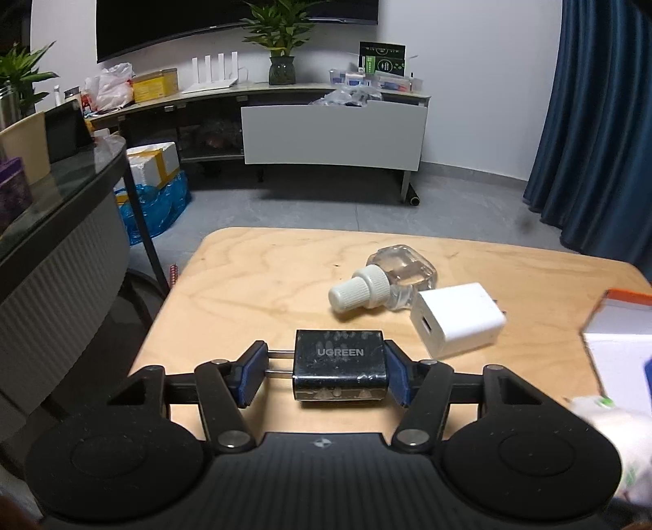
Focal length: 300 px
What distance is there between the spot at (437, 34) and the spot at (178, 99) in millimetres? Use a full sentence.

A string stretched from the spot at (437, 34) to the spot at (178, 99) would measure 1100 mm.

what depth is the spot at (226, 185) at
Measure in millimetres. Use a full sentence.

In camera coordinates, the spot at (226, 185) has a depth of 1222 mm.

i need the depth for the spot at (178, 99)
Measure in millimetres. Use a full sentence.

Seen from the camera, the spot at (178, 99) lies at a depth of 878 mm.

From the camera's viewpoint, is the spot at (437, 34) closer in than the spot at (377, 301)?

Nope.

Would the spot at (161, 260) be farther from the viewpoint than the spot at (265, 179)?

Nope.

